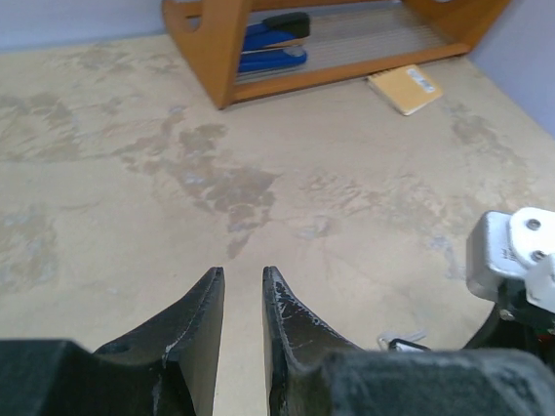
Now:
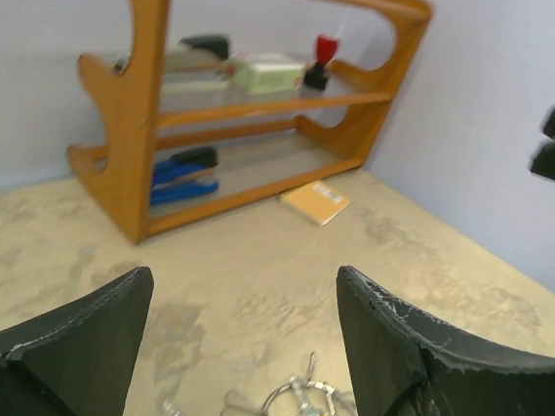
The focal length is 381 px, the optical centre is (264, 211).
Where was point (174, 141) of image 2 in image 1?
[266, 2]
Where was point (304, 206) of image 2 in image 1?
[392, 92]
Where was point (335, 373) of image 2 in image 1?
[386, 257]
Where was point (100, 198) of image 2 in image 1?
[191, 58]
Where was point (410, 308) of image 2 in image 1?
on the gripper
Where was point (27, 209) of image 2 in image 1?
[126, 62]
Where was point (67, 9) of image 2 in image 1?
out of view
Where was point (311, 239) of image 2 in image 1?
[392, 128]
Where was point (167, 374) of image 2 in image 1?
[239, 227]
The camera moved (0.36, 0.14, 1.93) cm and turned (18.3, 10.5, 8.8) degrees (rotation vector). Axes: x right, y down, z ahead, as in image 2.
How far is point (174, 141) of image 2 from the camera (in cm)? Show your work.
Same point in image 1: (266, 2)
Lens distortion: small
Corrected for the turn = (266, 2) rotated by (-18.3, -10.5, -8.8) degrees = (178, 145)
Shift in x = 178 - 174 = 4 px, too small to triangulate
Depth by eye: about 61.0 cm
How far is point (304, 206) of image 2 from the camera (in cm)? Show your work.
Same point in image 1: (392, 92)
Lens distortion: small
Corrected for the turn = (392, 92) rotated by (-18.3, -10.5, -8.8) degrees = (305, 208)
Shift in y = 208 - 206 = 2 px, too small to triangulate
Depth by eye: about 58.7 cm
